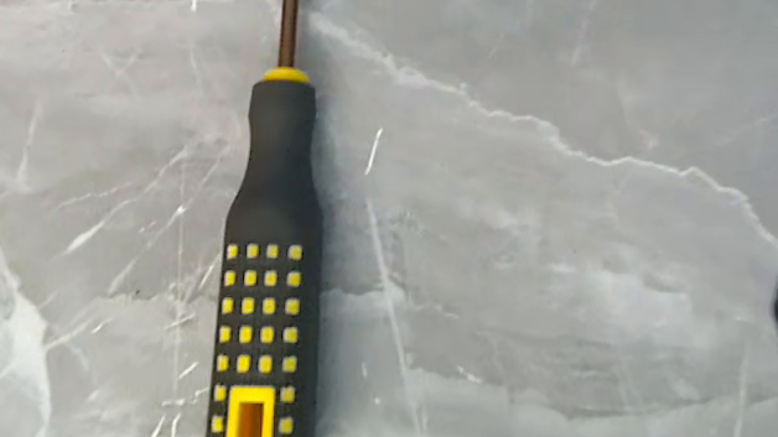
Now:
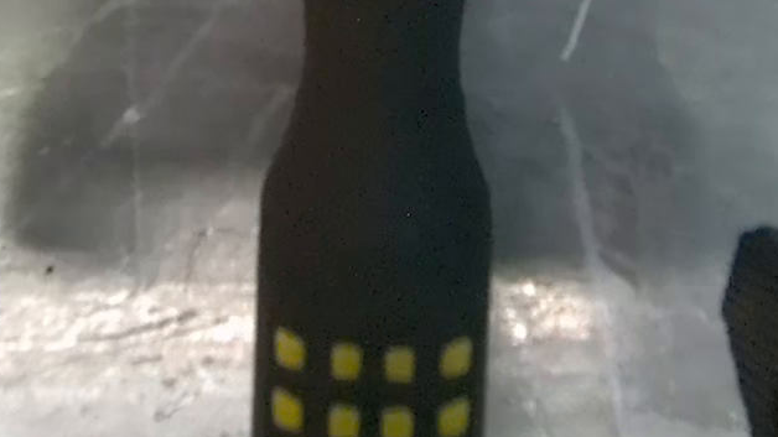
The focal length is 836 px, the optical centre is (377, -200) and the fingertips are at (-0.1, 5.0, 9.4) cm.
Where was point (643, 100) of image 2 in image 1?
[402, 193]
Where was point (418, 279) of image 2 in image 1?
[281, 224]
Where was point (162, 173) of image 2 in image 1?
[190, 239]
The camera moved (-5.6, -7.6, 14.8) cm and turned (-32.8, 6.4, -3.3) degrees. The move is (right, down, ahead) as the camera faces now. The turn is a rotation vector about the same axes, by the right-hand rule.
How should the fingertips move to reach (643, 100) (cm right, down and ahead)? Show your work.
Same point in image 1: (402, 193)
Lens distortion: small
With the camera's turn undone = (402, 193) rotated by (32.8, -6.4, 3.3) degrees = (300, -314)
Disparity in y = -314 - 100 = -414 px
Pixels from centre = -314 - (-200) = -114 px
Depth = (focal length × move down - pixels from centre × move ahead) / disparity = (836 × (-7.6) - (-114) × 14.8) / (-414) = (-6353.6 - (-1687.2)) / (-414) = -4666.4 / (-414) = 11.3 cm
Right of the camera ≈ 3.6 cm
Down from the camera ≈ 3.8 cm
From the fingertips = (right, down, depth) - fingertips = (3.6, 3.8, 11.3) - (-0.1, 5.0, 9.4) = (3.7, -1.2, 1.9) cm
Between the fingers? no
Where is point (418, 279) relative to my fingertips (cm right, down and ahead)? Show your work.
Same point in image 1: (281, 224)
Lens distortion: small
With the camera's turn undone = (281, 224) rotated by (32.8, -6.4, 3.3) degrees = (188, -292)
Disparity in y = -292 - 279 = -571 px
Pixels from centre = -292 - (-200) = -92 px
Depth = (focal length × move down - pixels from centre × move ahead) / disparity = (836 × (-7.6) - (-92) × 14.8) / (-571) = (-6353.6 - (-1361.6)) / (-571) = -4992 / (-571) = 8.7 cm
Right of the camera ≈ 0.4 cm
Down from the camera ≈ 4.7 cm
From the fingertips = (right, down, depth) - fingertips = (0.4, 4.7, 8.7) - (-0.1, 5.0, 9.4) = (0.5, -0.3, -0.7) cm
Between the fingers? yes
